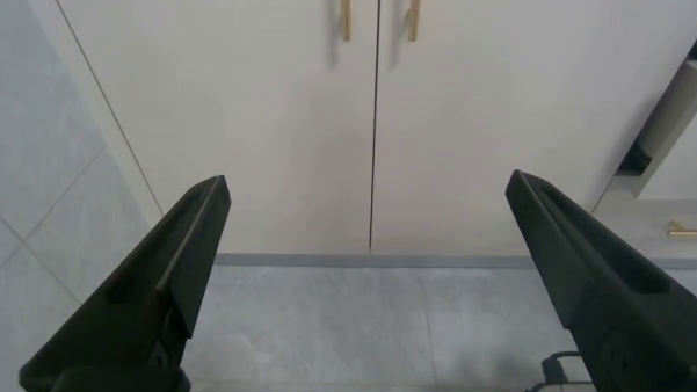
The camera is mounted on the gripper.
**Question:** In this image, which is closer: the cabinet doors @ (384, 94) or the surface at (502, 319)?
**Answer:** That would be the cabinet doors @ (384, 94).

**Question:** Tell me the distance from the camera to the surface at (114, 106). Answer in m.
**Answer:** Close to 0.543 m.

**Question:** How much distance lies between the cabinet doors @ (384, 94) and the surface at (691, 115), point to point in m?
**Answer:** About 0.397 m apart.

**Question:** Estimate the distance between the camera and the surface at (691, 115). Answer in m.
**Answer:** The depth is 0.481 m.

**Question:** Work out how far the surface at (621, 213) is from the camera's viewpoint. Answer in m.
**Answer:** 0.685 m from the camera.

**Question:** Estimate the real-world distance between the surface at (456, 265) and the surface at (262, 120). Answer in m.
**Answer:** Close to 0.550 m.

**Question:** How far would I have to move to get from the surface at (502, 319) to the surface at (180, 140) in a straight line in m?
**Answer:** About 0.703 m.

**Question:** how far behind the surface at (262, 120), depth-wise, is the surface at (456, 265) in m?
**Answer:** Estimated 0.297 m.

